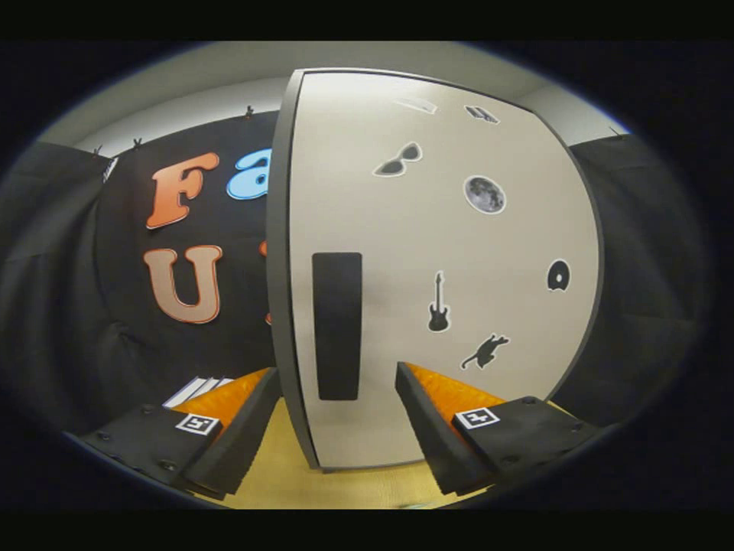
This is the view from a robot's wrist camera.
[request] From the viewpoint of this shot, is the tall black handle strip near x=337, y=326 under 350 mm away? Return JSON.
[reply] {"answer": true}
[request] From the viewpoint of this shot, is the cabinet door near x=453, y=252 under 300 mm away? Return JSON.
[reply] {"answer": true}
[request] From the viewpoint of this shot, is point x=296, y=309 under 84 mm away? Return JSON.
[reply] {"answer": false}
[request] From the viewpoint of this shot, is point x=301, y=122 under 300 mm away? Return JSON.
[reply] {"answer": true}
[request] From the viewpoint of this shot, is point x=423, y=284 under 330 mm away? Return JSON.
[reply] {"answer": true}
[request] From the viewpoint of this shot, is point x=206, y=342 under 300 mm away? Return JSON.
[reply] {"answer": false}
